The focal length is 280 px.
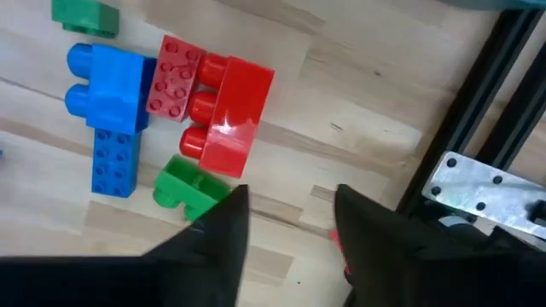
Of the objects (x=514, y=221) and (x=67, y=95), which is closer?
(x=67, y=95)

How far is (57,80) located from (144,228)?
0.16 m

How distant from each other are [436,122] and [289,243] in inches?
7.71

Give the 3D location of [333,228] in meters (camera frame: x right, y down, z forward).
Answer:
(0.067, 0.084, 0.301)

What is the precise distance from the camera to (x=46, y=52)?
0.755 ft

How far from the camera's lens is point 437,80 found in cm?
26.1

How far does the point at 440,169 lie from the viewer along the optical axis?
26.3cm

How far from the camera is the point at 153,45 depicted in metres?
0.23

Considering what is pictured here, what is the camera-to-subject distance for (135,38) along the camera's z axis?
232 millimetres

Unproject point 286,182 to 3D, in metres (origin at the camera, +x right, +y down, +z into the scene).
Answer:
(0.014, 0.032, 0.281)

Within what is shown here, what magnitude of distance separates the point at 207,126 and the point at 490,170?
0.895 ft

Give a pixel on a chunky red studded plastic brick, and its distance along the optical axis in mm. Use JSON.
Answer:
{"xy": [232, 115], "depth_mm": 224}

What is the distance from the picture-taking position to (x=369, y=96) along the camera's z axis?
26.1cm

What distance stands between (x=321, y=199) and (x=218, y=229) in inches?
9.14

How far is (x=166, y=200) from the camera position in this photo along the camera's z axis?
9.80 inches

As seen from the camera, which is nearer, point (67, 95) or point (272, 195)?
point (67, 95)

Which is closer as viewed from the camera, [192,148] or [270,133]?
[192,148]

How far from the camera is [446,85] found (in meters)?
0.26
